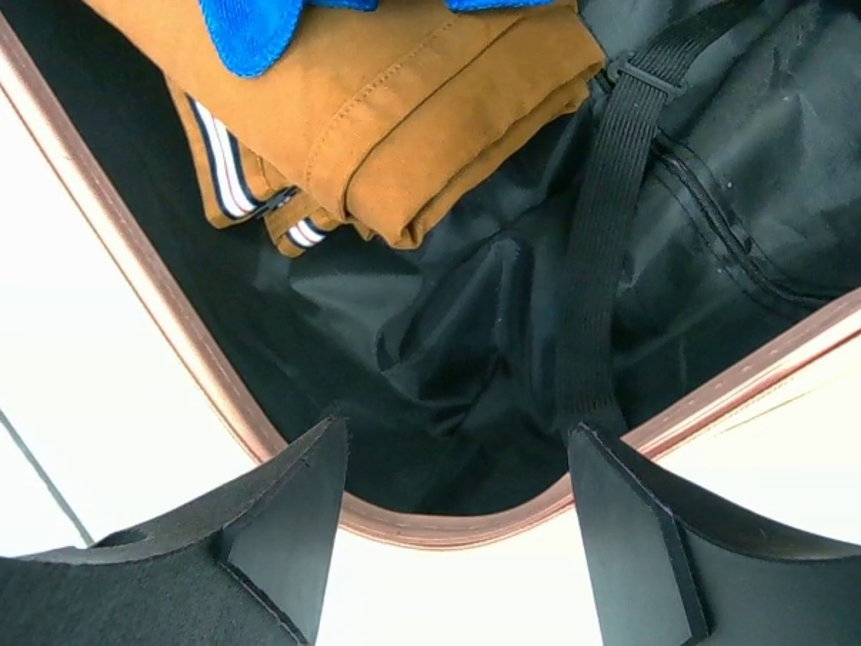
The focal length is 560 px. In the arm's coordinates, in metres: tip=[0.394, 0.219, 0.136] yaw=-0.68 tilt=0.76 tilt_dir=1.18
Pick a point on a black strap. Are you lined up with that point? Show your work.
Black strap: pixel (648, 75)
Spot straight below the gripper: (520, 368)
Offset right in the picture ≈ 0.051 m
Offset up in the picture ≈ 0.123 m
Picture right, in the arm's axes = (cos(yaw), sin(yaw)) = (cos(-0.68), sin(-0.68)) = (0.778, -0.629)
Picture up, in the arm's axes = (-sin(yaw), cos(yaw)) = (0.629, 0.778)
Move = offset right · picture right + offset up · picture up = 0.051 · (0.778, -0.629) + 0.123 · (0.629, 0.778) = (0.117, 0.064) m
Goal = tip + move = (0.394, 0.219) + (0.117, 0.064) = (0.511, 0.283) m
Distance to move = √(0.117² + 0.064²) = 0.133 m
Lined up (within 0.02 m)? 0.133 ≥ 0.02, so no
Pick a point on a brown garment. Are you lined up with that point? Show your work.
Brown garment: pixel (394, 106)
Spot straight below the gripper: (520, 368)
Offset right in the picture ≈ -0.027 m
Offset up in the picture ≈ 0.092 m
Picture right, in the arm's axes = (cos(yaw), sin(yaw)) = (cos(-0.68), sin(-0.68)) = (0.778, -0.629)
Picture up, in the arm's axes = (-sin(yaw), cos(yaw)) = (0.629, 0.778)
Move = offset right · picture right + offset up · picture up = -0.027 · (0.778, -0.629) + 0.092 · (0.629, 0.778) = (0.037, 0.089) m
Goal = tip + move = (0.394, 0.219) + (0.037, 0.089) = (0.431, 0.308) m
Distance to move = √(0.037² + 0.089²) = 0.096 m
Lined up (within 0.02 m)? 0.096 ≥ 0.02, so no
